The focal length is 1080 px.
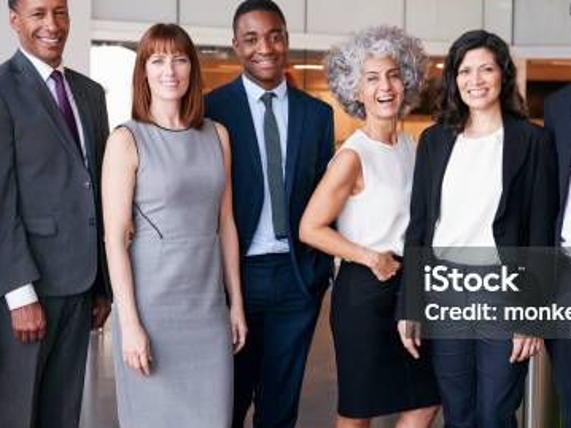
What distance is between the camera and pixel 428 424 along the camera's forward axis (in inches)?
157

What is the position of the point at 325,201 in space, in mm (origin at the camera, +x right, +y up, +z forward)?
(141, 45, 3830)

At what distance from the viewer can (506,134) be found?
3.61 meters

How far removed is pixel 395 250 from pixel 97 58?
20.0 feet

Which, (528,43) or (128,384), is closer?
(128,384)

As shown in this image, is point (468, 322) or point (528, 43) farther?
point (528, 43)

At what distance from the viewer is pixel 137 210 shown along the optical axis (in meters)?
3.61

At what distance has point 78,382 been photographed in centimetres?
407

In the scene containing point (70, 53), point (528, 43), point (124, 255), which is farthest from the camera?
point (528, 43)

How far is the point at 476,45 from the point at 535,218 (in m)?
0.62

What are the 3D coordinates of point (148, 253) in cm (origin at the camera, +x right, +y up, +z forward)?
(-46, -13, 362)

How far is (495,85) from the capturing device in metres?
3.60

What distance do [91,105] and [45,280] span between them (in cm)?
68

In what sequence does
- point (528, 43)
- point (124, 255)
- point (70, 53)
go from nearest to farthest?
point (124, 255) < point (70, 53) < point (528, 43)

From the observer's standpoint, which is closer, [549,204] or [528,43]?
[549,204]

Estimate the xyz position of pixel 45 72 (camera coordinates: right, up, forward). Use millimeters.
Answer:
(-859, 507, 3873)

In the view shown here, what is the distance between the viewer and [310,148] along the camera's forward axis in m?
4.19

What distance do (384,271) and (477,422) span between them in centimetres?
61

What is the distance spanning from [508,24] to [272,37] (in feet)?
36.6

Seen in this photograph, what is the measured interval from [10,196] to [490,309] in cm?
167

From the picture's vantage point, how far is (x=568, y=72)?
17.4 metres

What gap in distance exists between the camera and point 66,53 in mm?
9105

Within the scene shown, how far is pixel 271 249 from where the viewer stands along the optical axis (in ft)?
13.4
